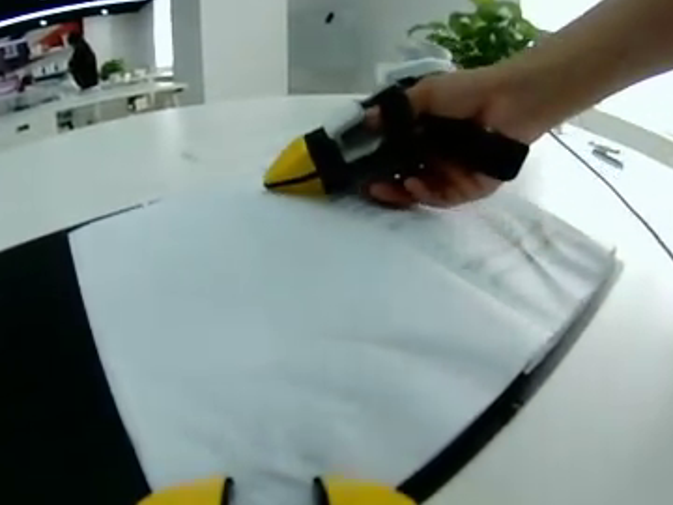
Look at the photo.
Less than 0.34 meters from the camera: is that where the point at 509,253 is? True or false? true
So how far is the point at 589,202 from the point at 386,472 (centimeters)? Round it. approximately 49 centimeters
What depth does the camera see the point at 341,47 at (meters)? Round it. approximately 3.21 meters
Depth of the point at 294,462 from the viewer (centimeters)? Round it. approximately 12 centimeters
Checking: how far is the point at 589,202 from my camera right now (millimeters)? approximately 451 millimeters
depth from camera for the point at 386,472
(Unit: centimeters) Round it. approximately 12 centimeters
